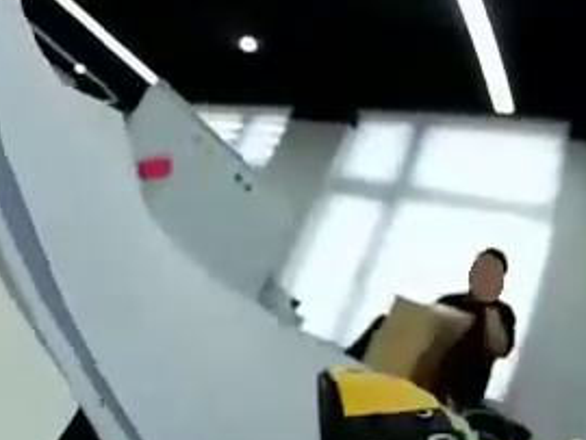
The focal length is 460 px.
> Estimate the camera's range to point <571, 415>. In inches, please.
76.5
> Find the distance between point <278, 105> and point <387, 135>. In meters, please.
1.250
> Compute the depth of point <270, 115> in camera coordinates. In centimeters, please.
423.1
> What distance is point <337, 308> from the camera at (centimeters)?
296.6
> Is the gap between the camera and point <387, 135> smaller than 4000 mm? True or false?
true
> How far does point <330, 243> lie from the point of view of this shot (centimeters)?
324.8
